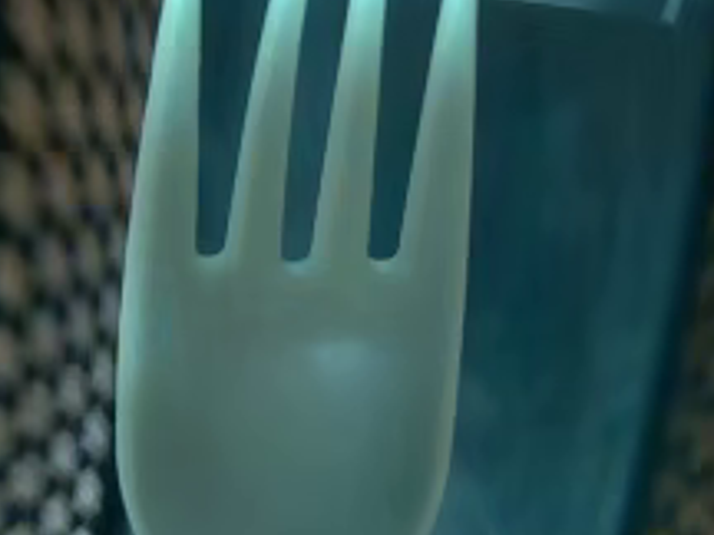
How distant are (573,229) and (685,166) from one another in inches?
0.89

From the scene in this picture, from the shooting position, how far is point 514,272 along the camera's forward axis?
0.682 feet

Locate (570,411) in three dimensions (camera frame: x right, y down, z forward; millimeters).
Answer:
(41, 28, 210)

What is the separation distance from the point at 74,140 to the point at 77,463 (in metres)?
0.063

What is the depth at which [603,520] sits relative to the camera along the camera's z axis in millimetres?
212

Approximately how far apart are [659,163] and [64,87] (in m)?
0.108

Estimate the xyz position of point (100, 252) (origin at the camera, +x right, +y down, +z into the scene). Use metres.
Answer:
(-0.046, -0.003, 0.190)

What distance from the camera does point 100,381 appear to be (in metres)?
0.201

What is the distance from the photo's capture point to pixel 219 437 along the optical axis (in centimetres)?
8.6

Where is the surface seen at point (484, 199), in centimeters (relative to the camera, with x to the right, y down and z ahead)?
(2.3, -1.3, 20.7)

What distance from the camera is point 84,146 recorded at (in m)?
0.176

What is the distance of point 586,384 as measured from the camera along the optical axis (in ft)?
0.687

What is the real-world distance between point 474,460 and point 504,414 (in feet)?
0.036

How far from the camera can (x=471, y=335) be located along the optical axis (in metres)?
0.210

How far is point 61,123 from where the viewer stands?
165mm

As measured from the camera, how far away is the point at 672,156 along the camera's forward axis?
0.203 m
